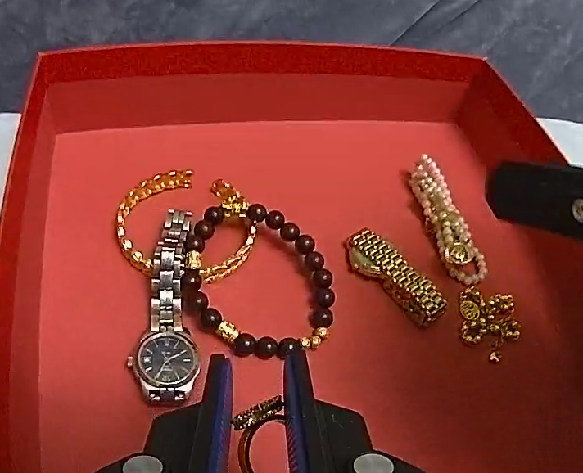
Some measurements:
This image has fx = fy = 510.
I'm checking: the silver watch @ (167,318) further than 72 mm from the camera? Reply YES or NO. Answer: YES
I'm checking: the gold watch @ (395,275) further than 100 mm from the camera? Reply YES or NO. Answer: YES
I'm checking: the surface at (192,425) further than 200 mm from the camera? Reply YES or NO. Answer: NO
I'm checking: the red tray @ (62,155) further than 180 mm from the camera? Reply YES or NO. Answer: YES
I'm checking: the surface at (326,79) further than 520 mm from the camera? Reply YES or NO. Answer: NO
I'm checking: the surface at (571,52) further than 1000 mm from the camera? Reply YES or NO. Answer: NO
